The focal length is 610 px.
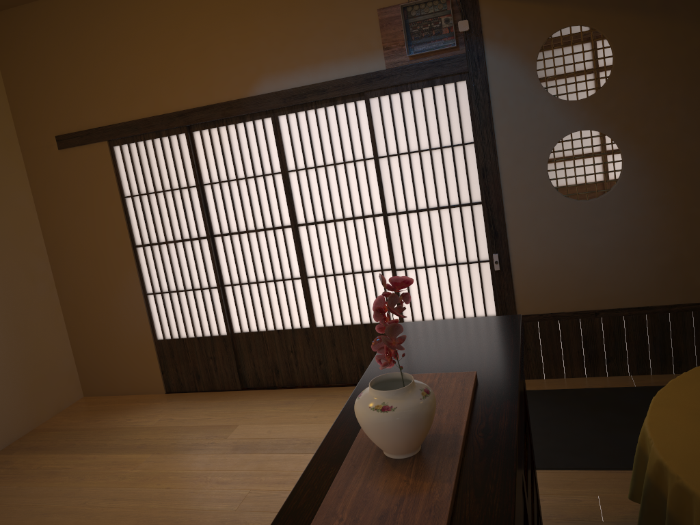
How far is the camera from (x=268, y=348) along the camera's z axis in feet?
14.8

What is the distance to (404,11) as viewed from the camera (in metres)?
3.68

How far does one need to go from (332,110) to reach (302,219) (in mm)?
1171

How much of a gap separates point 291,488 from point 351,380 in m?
1.30

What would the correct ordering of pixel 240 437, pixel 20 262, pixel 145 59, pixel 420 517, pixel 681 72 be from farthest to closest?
pixel 20 262 > pixel 145 59 > pixel 240 437 > pixel 681 72 > pixel 420 517

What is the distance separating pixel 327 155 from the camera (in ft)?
20.2

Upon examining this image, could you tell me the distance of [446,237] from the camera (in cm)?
570

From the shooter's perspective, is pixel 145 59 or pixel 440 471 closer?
pixel 440 471

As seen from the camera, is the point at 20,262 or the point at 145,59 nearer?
the point at 145,59

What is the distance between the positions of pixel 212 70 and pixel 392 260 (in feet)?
5.81

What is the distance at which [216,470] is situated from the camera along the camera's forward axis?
3464 mm

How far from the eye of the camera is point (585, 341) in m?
3.80

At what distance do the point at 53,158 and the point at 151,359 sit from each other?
5.62ft

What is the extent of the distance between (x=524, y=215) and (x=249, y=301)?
3.85 m

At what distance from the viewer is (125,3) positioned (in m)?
4.20

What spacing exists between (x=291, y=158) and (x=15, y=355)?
124 inches

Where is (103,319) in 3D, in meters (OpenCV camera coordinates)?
(-1.96, 0.59, 4.82)

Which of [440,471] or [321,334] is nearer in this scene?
[440,471]

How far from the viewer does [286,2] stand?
3.88 m

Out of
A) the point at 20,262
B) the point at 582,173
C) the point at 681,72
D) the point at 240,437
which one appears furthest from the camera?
the point at 582,173

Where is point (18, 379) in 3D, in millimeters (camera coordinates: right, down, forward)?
(-2433, 985, 4452)

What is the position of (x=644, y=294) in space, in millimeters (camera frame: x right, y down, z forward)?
(1777, 302, 3658)

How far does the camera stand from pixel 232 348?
456 cm
